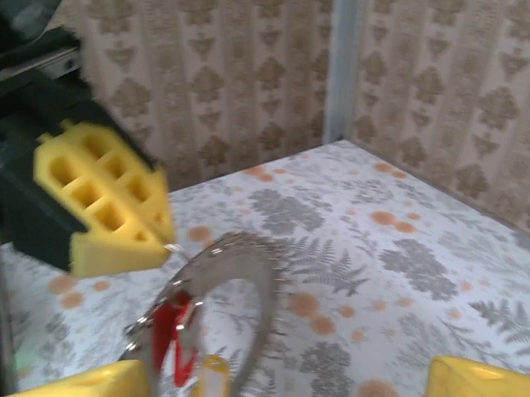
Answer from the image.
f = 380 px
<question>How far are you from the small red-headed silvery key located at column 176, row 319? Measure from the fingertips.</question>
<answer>Estimated at 10.0 centimetres.</answer>
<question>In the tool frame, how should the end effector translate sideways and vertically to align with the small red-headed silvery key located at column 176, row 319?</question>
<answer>It's 5.1 centimetres left and 4.1 centimetres down in the gripper's frame.</answer>
